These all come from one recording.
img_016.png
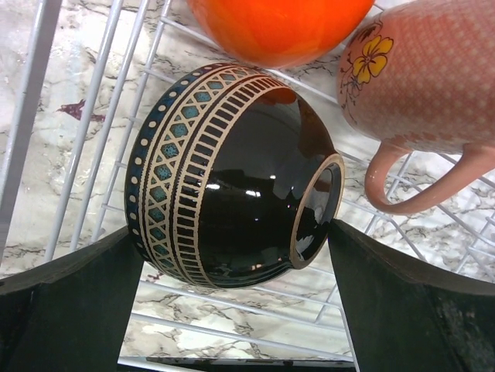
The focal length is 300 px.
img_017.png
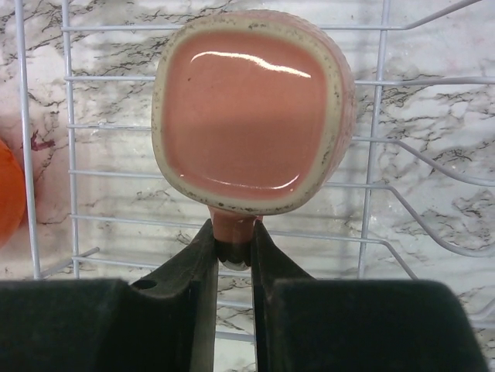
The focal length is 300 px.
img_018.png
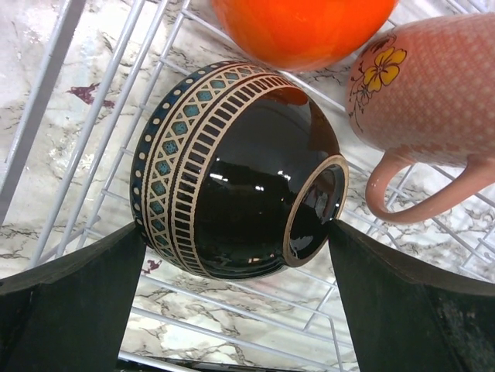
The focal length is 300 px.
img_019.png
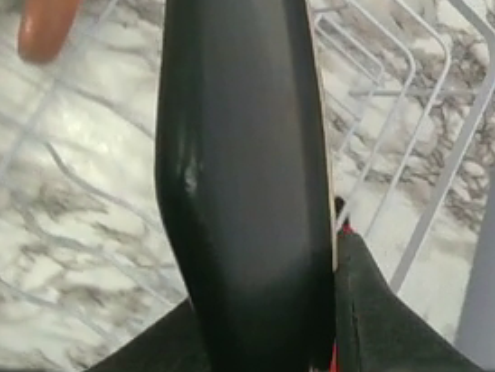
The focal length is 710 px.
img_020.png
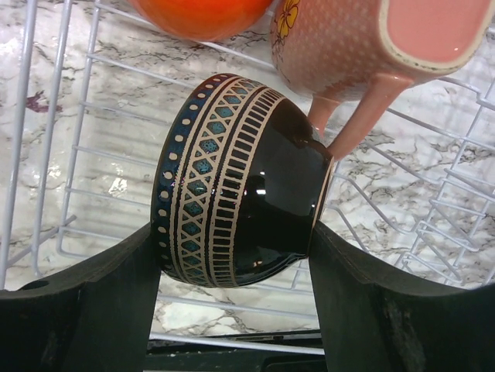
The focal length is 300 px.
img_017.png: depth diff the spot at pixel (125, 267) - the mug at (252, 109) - 0.158 m
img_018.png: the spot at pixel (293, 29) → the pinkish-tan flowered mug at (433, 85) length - 0.068 m
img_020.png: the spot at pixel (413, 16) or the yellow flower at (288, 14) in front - The spot at pixel (413, 16)
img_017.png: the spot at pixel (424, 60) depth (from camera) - 0.190 m
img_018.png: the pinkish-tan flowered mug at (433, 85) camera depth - 0.128 m
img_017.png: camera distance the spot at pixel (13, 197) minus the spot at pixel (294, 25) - 0.124 m
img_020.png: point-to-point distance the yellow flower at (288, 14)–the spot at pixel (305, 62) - 0.029 m
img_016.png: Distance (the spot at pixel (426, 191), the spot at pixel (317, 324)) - 0.205 m
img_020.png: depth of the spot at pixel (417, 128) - 0.276 m
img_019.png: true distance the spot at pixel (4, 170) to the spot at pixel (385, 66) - 0.268 m
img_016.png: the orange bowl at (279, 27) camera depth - 0.140 m
